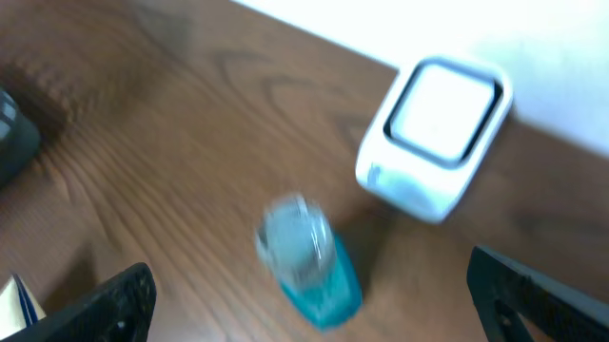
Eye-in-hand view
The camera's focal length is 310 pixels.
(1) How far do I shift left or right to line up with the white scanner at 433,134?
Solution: Best guess: 10.5 cm right.
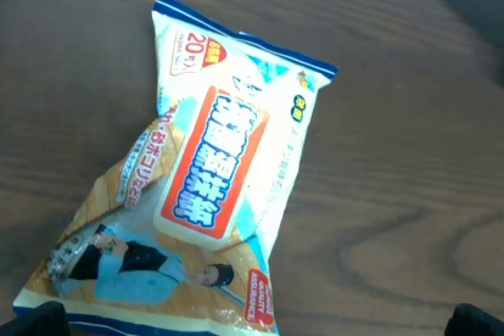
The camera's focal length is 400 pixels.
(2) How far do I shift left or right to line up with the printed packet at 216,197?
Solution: Best guess: 2.2 cm left.
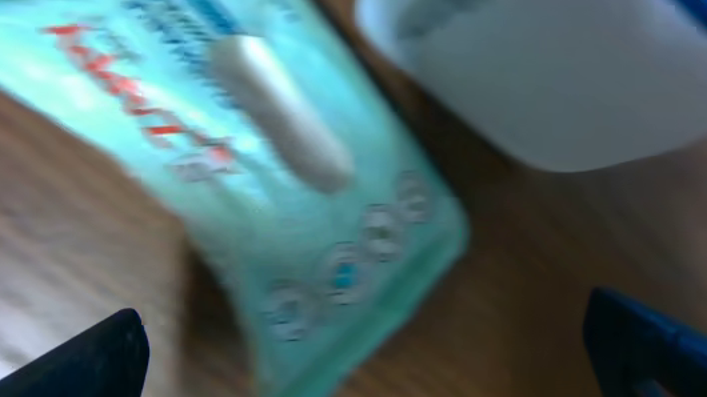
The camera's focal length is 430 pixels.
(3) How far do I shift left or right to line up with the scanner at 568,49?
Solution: Best guess: 4.9 cm right.
